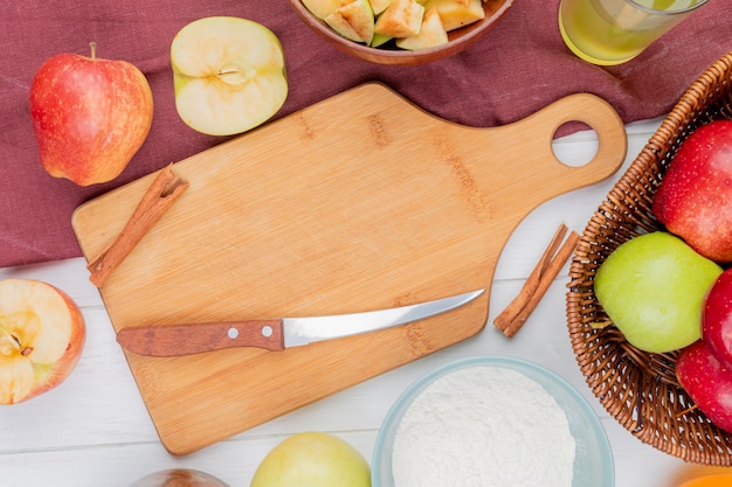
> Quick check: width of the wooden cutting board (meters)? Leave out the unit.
0.172
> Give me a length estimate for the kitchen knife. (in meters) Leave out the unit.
0.224
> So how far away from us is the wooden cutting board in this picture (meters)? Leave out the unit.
0.746
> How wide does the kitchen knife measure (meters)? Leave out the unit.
0.018
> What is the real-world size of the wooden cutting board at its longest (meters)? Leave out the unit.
0.345
